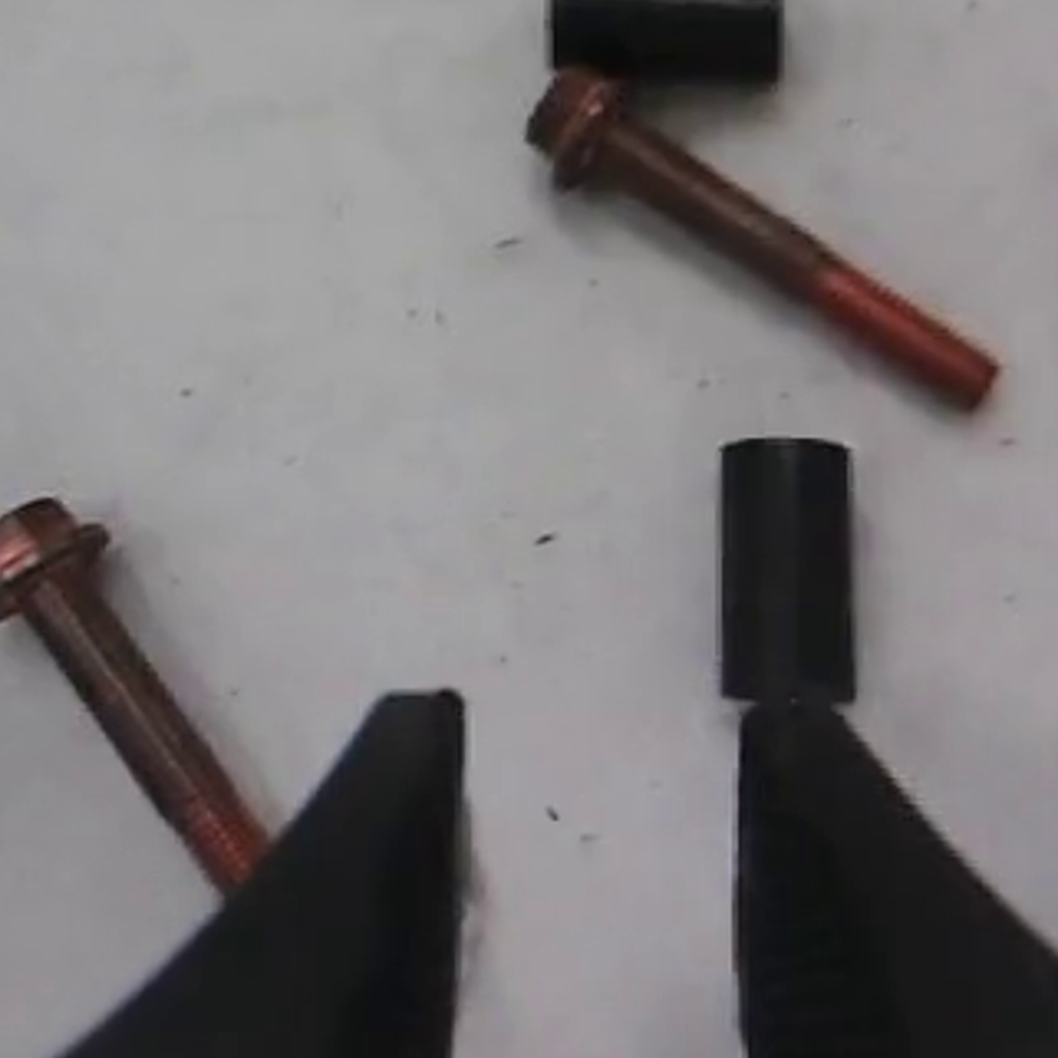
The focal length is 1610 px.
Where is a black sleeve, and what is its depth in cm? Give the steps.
Pixel: (782, 571)
Edges: (720, 571), (852, 571)
Size in pixels = 852 - 720 = 132 px
Real size: about 1.7 cm
Distance = focal length * real size / size in pixels = 1610 * 1.7 / 132 = 20.7 cm
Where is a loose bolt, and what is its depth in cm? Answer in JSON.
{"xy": [120, 677], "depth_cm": 21.4}
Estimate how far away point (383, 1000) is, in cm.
7.7
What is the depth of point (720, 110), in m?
0.235
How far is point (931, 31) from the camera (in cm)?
23.7
